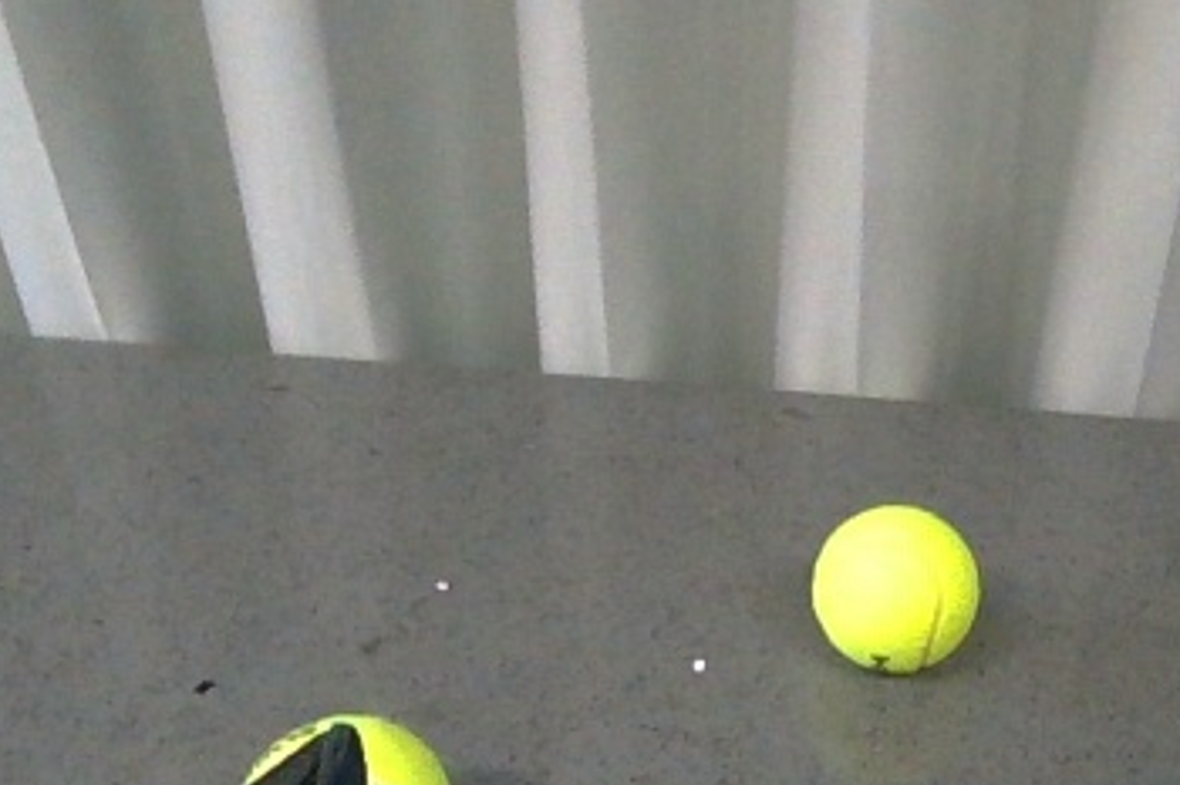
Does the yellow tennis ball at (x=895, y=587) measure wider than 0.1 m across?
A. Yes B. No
B. No
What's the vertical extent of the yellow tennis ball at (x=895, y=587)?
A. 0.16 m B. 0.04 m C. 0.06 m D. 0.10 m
C. 0.06 m
